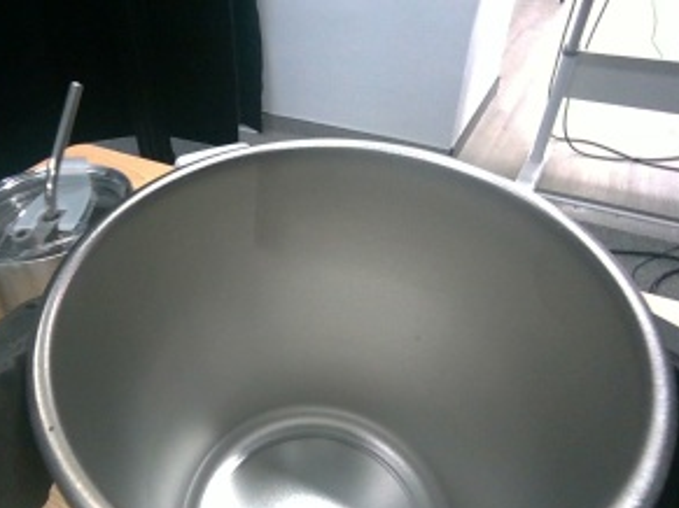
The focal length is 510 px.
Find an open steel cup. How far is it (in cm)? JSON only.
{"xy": [344, 360], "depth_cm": 11.3}
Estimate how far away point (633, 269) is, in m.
1.471
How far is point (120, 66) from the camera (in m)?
1.494
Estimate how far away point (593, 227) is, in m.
1.631
